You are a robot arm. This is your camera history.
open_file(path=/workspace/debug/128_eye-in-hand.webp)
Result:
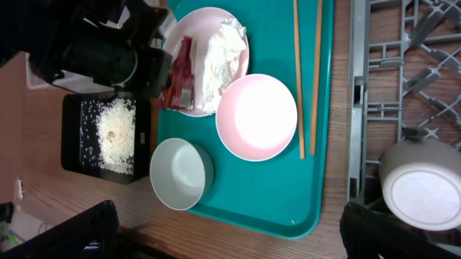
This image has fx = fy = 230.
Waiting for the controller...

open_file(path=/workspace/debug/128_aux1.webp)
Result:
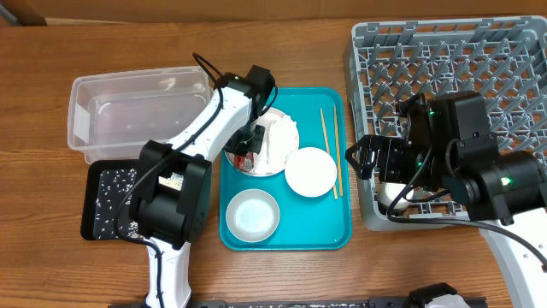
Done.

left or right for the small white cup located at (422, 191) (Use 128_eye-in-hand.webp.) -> Right
